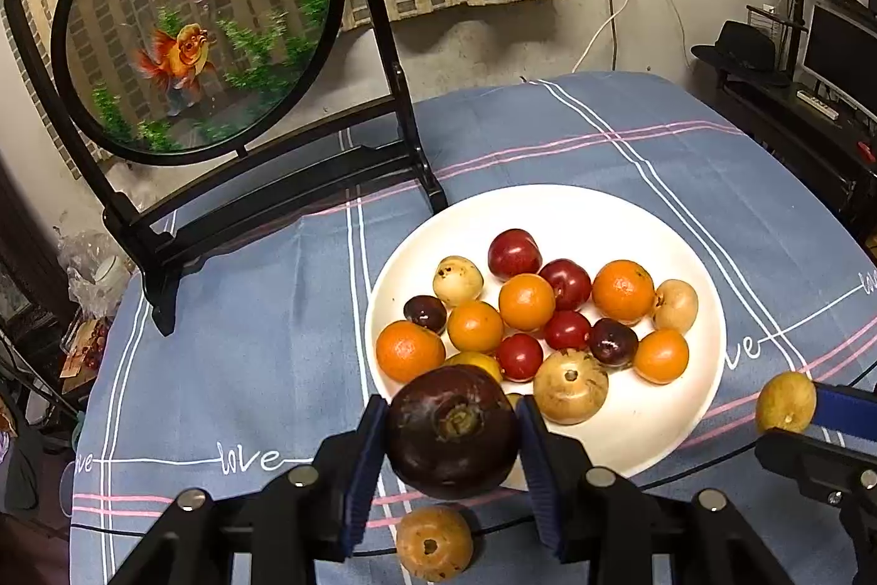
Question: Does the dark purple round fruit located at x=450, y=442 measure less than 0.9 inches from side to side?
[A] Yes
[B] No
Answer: [B] No

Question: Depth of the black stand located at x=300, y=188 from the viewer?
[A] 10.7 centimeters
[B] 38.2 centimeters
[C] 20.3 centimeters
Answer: [B] 38.2 centimeters

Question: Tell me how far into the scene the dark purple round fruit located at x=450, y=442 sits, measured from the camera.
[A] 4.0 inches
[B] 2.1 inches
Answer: [A] 4.0 inches

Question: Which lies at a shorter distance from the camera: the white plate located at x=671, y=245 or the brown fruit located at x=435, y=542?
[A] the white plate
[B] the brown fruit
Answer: [B] the brown fruit

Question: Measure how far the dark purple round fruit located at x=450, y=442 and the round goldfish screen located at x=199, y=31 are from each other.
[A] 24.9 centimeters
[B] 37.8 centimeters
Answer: [B] 37.8 centimeters

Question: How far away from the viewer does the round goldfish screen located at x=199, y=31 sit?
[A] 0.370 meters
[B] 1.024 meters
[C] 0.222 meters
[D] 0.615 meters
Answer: [C] 0.222 meters

